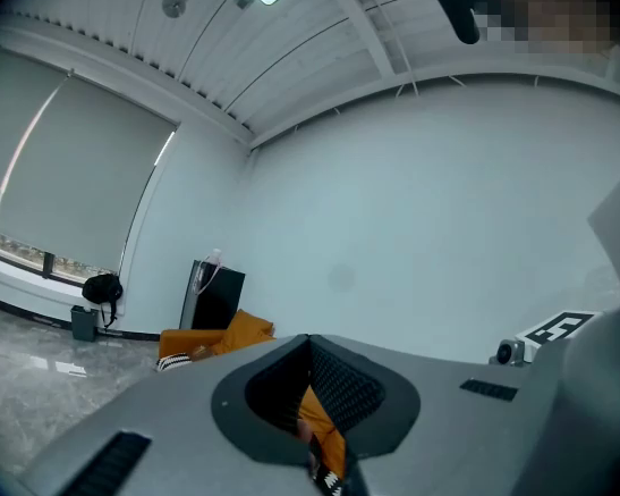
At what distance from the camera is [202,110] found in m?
1.569

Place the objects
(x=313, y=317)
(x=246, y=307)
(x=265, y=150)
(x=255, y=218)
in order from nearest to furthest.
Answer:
(x=313, y=317) < (x=246, y=307) < (x=255, y=218) < (x=265, y=150)

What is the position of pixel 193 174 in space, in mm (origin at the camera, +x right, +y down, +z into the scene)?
(-1361, -876, 1681)

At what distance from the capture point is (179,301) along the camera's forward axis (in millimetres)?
1588

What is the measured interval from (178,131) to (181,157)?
34.5cm

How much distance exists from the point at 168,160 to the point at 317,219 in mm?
1800

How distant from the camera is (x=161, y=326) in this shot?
1403 millimetres

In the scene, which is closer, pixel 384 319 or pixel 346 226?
pixel 384 319

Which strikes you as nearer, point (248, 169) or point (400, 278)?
point (400, 278)

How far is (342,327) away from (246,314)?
2.533 ft

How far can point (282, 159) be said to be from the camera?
178.3cm

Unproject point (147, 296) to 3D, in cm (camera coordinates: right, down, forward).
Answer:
(-167.4, 50.2, 132.0)

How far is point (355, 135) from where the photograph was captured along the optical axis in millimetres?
1263

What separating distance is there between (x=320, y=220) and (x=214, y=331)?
119.4 centimetres

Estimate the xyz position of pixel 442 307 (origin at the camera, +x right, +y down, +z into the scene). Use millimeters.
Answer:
(595, 260, 638)

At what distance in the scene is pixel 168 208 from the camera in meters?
1.493

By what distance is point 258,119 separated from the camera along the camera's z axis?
1.938 metres

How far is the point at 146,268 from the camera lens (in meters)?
1.330

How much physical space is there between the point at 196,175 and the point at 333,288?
6.510 ft

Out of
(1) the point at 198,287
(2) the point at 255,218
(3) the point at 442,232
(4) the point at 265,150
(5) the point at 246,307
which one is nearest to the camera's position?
(3) the point at 442,232

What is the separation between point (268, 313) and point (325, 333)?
52.6cm

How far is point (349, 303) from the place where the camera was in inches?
35.92

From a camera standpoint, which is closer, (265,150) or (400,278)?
(400,278)
